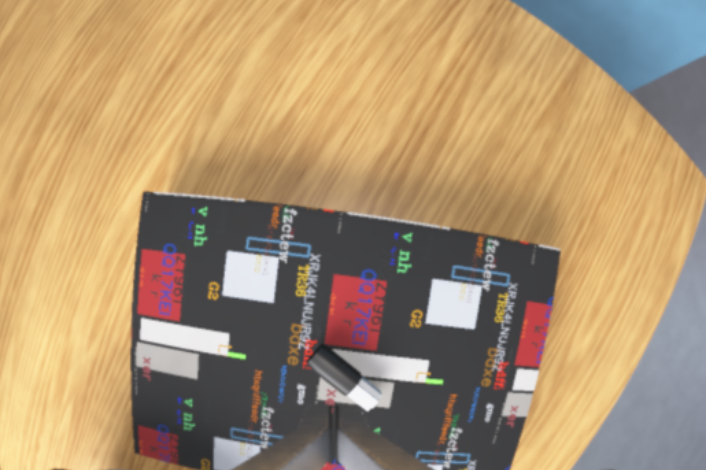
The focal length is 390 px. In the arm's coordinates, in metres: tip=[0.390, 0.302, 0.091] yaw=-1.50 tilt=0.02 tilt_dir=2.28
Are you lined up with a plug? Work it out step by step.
Plug: at (343, 377)
Going straight down, the gripper lands at: (335, 373)
Error right in the picture: about 0.004 m
Error up in the picture: about -0.001 m
Picture right, in the arm's axes = (cos(yaw), sin(yaw)) = (cos(-1.50), sin(-1.50)) = (0.071, -0.997)
Picture up, in the arm's axes = (-sin(yaw), cos(yaw)) = (0.997, 0.071)
Move = error right * picture right + error up * picture up = 0.004 * (0.071, -0.997) + (-0.001) * (0.997, 0.071) = (-0.001, -0.004) m
New position = tip + move = (0.390, 0.302) + (-0.001, -0.004) = (0.389, 0.298) m
Length of the move = sqrt((-0.001)^2 + (-0.004)^2) = 0.004 m
Lined up (within 0.02 m)? 0.004 < 0.02, so yes
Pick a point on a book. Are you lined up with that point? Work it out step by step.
Book: at (347, 295)
Going straight down, the gripper lands at: (335, 373)
Error right in the picture: about 0.006 m
Error up in the picture: about 0.039 m
Picture right, in the arm's axes = (cos(yaw), sin(yaw)) = (cos(-1.50), sin(-1.50)) = (0.071, -0.997)
Picture up, in the arm's axes = (-sin(yaw), cos(yaw)) = (0.997, 0.071)
Move = error right * picture right + error up * picture up = 0.006 * (0.071, -0.997) + 0.039 * (0.997, 0.071) = (0.039, -0.003) m
New position = tip + move = (0.390, 0.302) + (0.039, -0.003) = (0.429, 0.299) m
Length of the move = sqrt(0.039^2 + (-0.003)^2) = 0.039 m
Lined up (within 0.02 m)? 0.039 >= 0.02, so no
